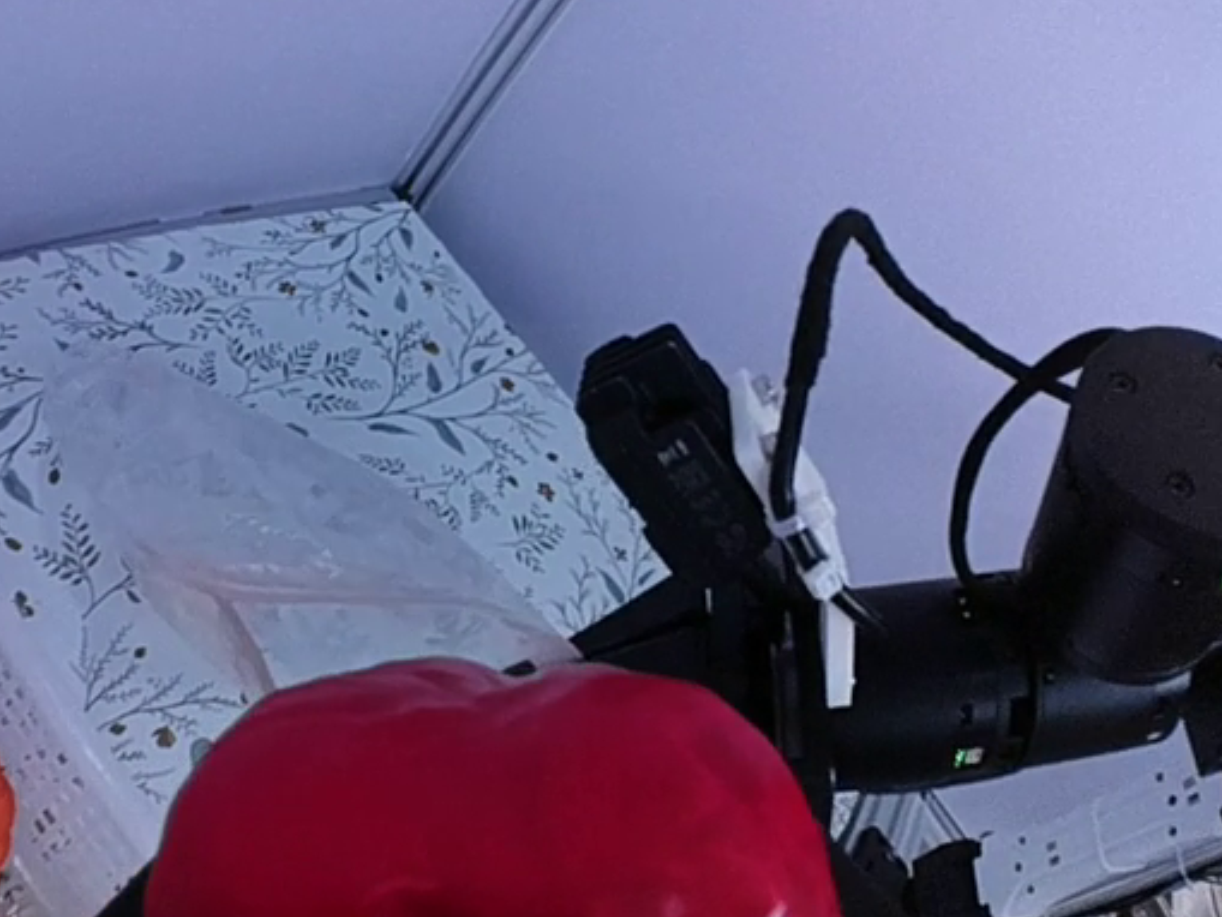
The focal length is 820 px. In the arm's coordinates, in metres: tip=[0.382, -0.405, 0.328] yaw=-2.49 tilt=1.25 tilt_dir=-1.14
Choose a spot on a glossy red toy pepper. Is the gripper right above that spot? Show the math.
Glossy red toy pepper: at (493, 848)
Going straight down, the gripper lands at: (499, 842)
Error right in the picture ~ -0.021 m
Error up in the picture ~ -0.009 m
Picture right, in the arm's axes = (cos(yaw), sin(yaw)) = (cos(-2.49), sin(-2.49)) = (-0.795, -0.606)
Picture up, in the arm's axes = (-sin(yaw), cos(yaw)) = (0.606, -0.795)
Move = error right * picture right + error up * picture up = -0.021 * (-0.795, -0.606) + (-0.009) * (0.606, -0.795) = (0.011, 0.020) m
New position = tip + move = (0.382, -0.405) + (0.011, 0.020) = (0.393, -0.385) m
Distance to move = sqrt(0.011**2 + 0.020**2) = 0.023 m
Lined up (within 0.02 m)? 0.023 >= 0.02, so no
